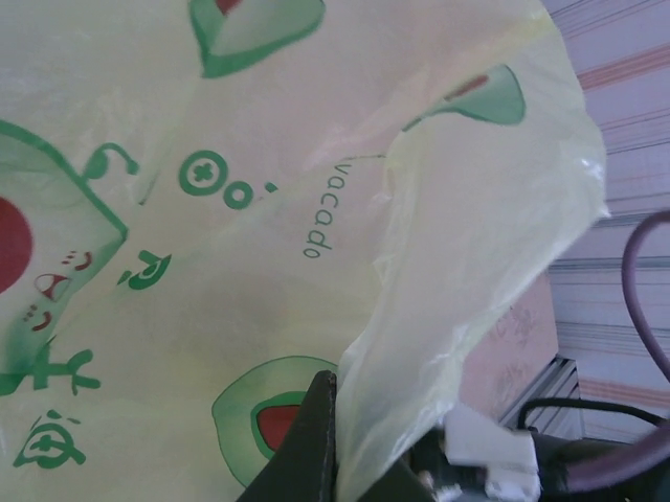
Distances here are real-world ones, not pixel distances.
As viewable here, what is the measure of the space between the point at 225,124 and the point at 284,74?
63 millimetres

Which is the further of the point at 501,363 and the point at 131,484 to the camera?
the point at 501,363

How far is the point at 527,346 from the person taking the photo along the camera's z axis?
599mm

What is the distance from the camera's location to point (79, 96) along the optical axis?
232 mm

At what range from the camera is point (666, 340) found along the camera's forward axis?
629mm

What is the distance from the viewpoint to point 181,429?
0.818 feet

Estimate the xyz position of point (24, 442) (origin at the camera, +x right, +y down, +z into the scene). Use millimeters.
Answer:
(-158, 101, 209)

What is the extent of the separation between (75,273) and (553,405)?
69.6cm

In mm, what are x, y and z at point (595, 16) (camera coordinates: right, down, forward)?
(396, -348, 605)

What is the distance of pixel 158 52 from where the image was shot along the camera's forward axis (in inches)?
10.09

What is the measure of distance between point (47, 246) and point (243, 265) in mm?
116

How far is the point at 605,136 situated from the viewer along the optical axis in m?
0.63

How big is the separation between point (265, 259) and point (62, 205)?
0.427ft

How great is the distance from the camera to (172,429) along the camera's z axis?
247 mm

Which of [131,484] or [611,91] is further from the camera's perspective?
[611,91]

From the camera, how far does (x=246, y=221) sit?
0.972 ft

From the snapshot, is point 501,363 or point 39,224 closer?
point 39,224

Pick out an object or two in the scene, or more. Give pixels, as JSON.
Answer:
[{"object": "film", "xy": [209, 241]}]
